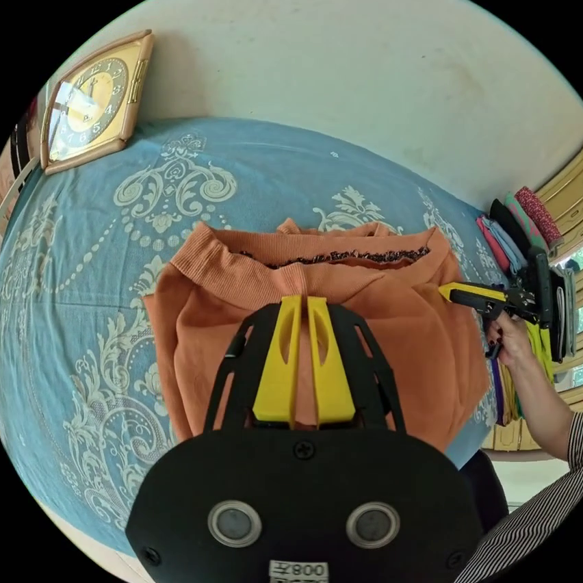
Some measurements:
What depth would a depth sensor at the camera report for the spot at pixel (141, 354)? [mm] Around 183 millimetres
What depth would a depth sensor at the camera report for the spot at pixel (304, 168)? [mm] Around 386 millimetres
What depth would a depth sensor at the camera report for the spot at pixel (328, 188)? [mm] Around 381 millimetres
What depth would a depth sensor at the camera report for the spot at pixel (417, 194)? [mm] Around 533 millimetres
